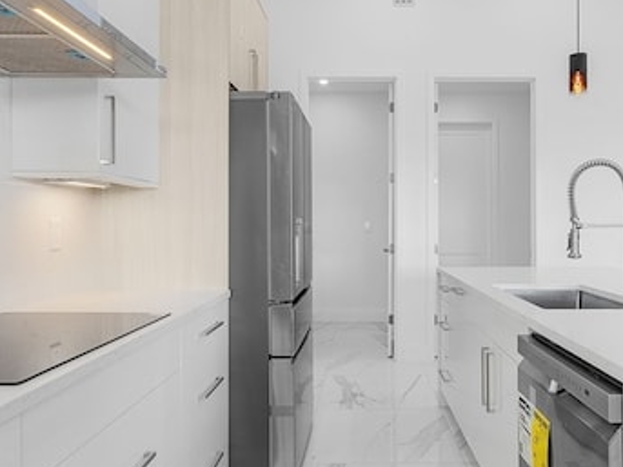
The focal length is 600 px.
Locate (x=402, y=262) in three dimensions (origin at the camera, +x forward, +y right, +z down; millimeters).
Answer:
(4816, 740, 233)

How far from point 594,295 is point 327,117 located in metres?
4.87

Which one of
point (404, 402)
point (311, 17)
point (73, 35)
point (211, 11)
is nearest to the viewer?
point (73, 35)

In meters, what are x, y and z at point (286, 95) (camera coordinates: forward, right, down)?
(2.58, -0.10, -0.59)

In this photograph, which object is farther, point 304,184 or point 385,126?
point 385,126

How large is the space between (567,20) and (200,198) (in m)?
3.68

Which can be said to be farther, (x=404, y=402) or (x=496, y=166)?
(x=496, y=166)

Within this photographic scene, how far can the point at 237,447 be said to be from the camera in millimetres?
2547

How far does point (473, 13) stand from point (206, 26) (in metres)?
2.97

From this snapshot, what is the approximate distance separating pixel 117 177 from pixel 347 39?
3231 mm

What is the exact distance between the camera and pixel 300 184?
2.84m

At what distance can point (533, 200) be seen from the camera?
15.9 feet

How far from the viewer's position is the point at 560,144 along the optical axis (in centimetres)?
475

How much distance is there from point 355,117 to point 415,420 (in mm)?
4135

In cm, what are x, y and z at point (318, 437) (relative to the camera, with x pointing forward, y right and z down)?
(323, 5, 108)

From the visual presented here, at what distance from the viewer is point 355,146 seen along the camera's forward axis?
6821 millimetres

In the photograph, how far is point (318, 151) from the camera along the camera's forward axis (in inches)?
270

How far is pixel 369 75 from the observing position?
15.8 ft

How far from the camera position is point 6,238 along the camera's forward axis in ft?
6.50

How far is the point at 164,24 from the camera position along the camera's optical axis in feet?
8.41

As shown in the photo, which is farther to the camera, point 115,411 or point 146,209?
point 146,209

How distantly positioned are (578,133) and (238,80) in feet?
10.3

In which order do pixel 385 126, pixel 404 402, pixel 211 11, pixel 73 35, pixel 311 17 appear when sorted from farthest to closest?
1. pixel 385 126
2. pixel 311 17
3. pixel 404 402
4. pixel 211 11
5. pixel 73 35
